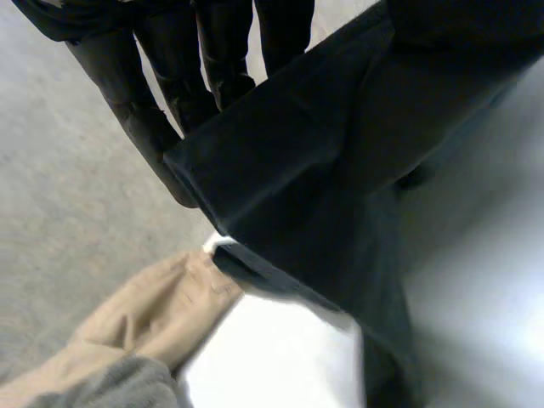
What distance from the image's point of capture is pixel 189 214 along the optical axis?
0.668m

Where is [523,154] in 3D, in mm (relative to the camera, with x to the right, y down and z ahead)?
(190, -40, 251)

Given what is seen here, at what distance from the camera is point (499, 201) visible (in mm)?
234

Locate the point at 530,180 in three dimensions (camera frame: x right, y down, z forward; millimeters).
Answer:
(180, -18, 231)

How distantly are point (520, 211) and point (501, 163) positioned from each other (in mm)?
55

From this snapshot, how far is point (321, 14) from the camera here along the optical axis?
0.806m

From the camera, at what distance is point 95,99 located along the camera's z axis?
0.557 metres

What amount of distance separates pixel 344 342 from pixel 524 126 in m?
0.233

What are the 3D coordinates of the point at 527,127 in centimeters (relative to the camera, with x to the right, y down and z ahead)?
(20.6, -6.5, 26.8)

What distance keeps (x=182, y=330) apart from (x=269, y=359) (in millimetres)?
149

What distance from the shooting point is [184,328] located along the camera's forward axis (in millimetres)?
423

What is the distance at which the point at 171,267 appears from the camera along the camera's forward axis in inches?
21.52

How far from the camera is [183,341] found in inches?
16.42

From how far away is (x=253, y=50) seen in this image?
746 millimetres

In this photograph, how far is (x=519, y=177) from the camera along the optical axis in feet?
0.783
